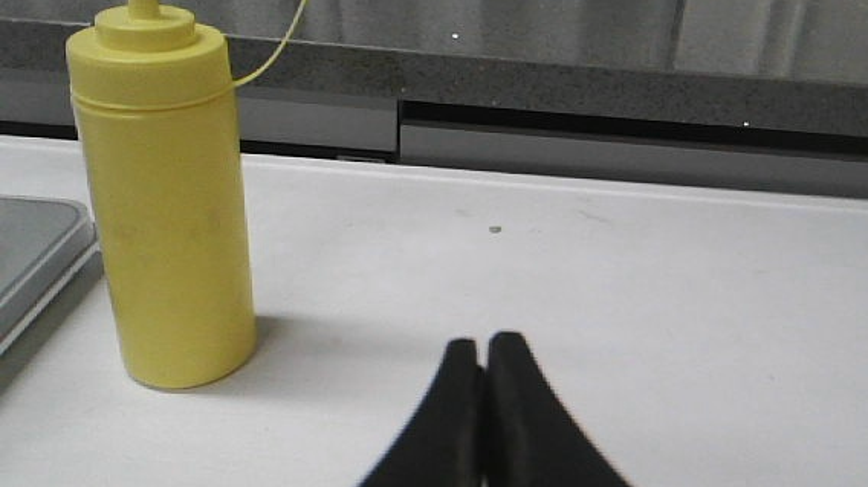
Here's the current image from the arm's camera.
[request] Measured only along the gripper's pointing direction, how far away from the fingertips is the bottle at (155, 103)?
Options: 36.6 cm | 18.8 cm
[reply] 18.8 cm
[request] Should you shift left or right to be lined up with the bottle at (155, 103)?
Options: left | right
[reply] left
